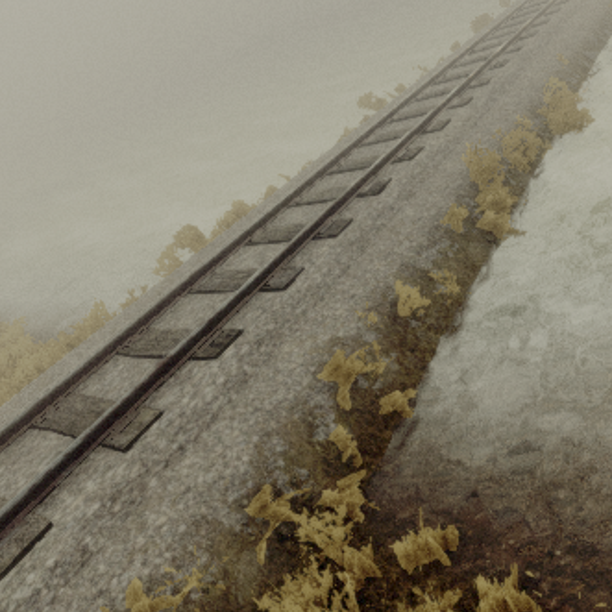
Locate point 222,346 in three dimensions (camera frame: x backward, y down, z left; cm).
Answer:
(-728, 43, 97)

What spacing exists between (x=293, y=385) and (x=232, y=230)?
6.08 m

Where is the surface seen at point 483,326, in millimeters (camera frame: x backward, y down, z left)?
(-6940, 202, -2101)

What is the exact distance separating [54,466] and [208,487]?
170 cm

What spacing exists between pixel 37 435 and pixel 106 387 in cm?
89

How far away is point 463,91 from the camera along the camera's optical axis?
13081 millimetres

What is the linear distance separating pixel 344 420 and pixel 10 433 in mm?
4134

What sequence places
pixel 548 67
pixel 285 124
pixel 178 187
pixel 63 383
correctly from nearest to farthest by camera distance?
pixel 63 383, pixel 548 67, pixel 178 187, pixel 285 124

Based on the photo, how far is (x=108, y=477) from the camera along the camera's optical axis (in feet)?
20.0

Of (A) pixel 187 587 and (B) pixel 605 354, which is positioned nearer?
(A) pixel 187 587

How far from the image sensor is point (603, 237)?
7.58 metres

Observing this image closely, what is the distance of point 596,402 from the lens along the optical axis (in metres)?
5.29

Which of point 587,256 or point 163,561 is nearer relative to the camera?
point 163,561

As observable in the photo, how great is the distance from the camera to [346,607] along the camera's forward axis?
185 inches

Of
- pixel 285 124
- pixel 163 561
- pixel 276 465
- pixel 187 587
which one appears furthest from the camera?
pixel 285 124

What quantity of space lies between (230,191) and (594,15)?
40.1 ft

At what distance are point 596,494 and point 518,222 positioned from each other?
5.04m

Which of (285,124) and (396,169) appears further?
(285,124)

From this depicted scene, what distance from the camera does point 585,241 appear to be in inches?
302

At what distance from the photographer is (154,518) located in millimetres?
5557

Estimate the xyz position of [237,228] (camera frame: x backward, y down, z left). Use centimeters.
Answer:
(-1178, -161, 134)

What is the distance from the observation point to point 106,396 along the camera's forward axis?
7561mm

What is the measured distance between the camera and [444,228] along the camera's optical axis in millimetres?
8308
